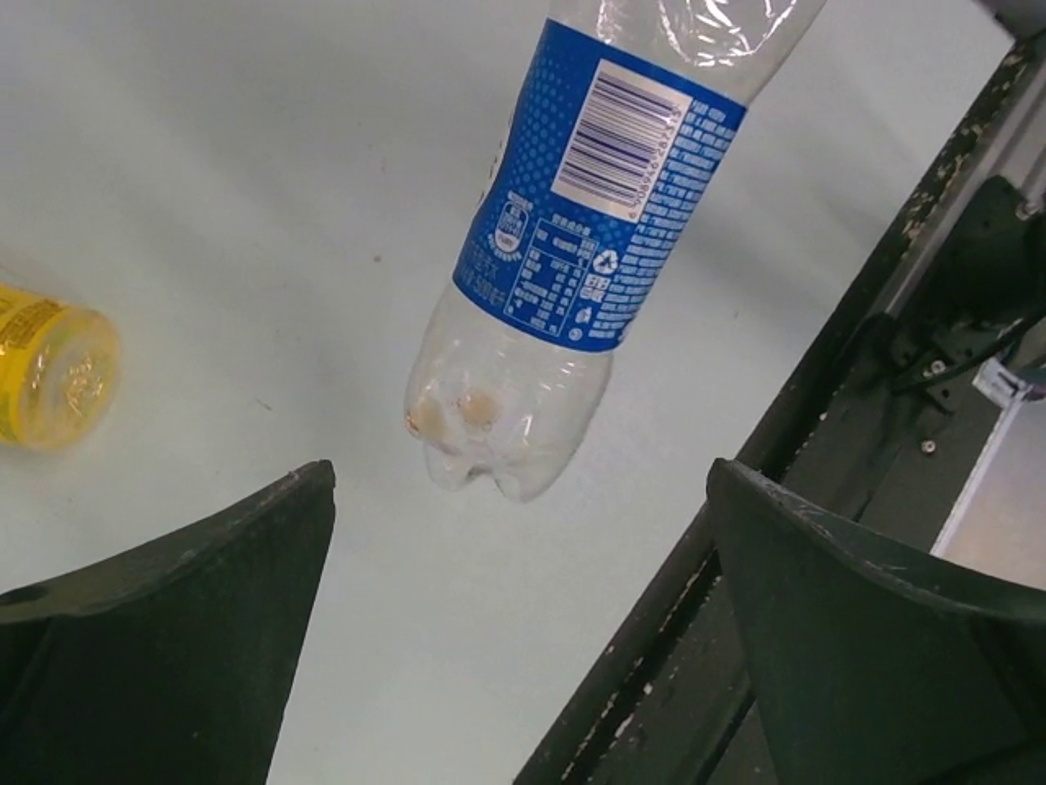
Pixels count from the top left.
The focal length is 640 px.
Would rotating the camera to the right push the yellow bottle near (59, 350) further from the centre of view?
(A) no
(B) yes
(B)
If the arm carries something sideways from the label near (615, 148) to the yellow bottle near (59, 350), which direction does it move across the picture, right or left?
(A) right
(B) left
(B)
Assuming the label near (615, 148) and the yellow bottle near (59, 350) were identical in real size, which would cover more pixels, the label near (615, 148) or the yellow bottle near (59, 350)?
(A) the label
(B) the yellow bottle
(A)
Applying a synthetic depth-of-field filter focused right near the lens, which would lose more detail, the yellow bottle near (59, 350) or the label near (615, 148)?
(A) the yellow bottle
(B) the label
(A)
